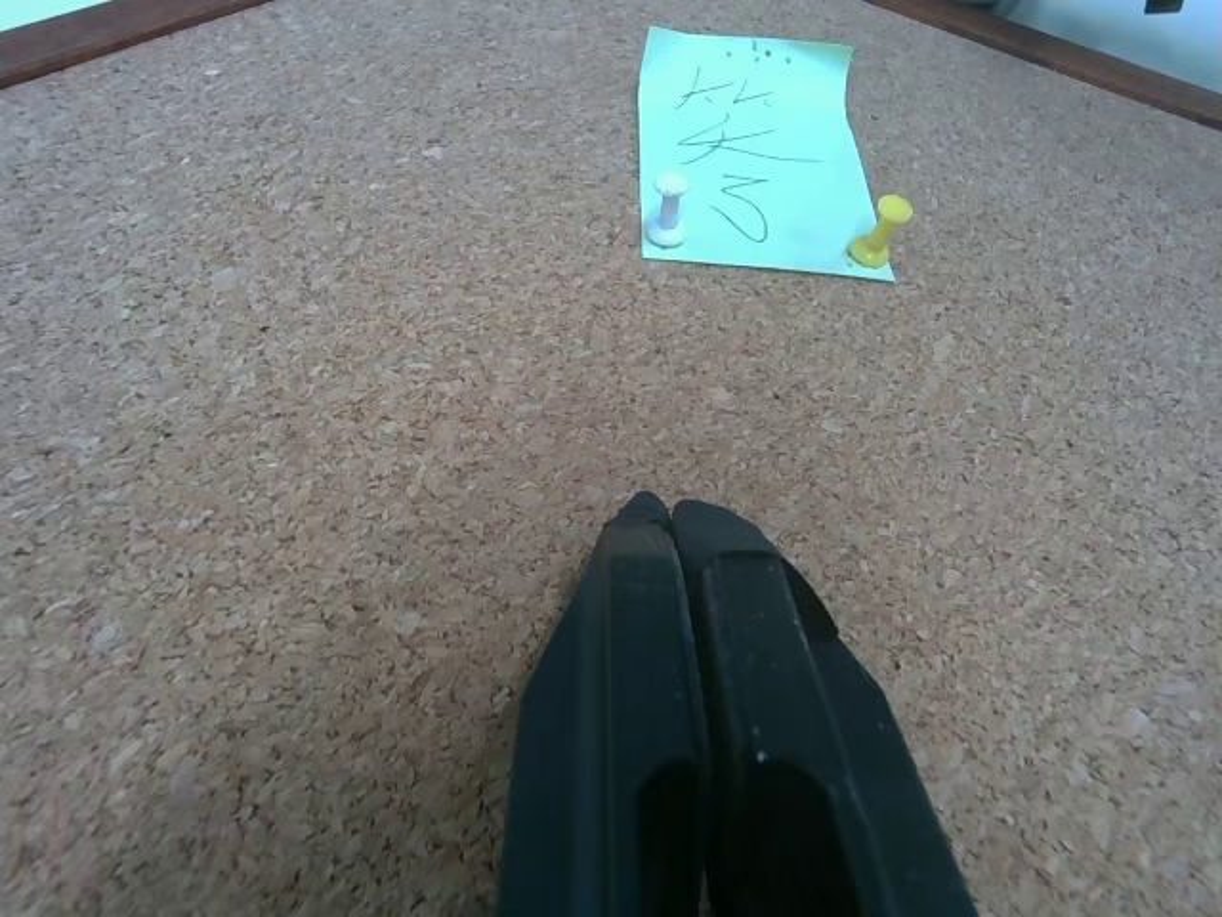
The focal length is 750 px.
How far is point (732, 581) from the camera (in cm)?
7.4
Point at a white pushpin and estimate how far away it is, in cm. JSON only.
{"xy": [663, 228], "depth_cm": 14.8}
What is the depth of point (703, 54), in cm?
19.7
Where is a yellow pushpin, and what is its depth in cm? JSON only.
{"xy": [867, 249], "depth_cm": 15.0}
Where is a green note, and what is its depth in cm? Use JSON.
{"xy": [745, 115], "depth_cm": 18.1}
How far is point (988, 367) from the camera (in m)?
0.136
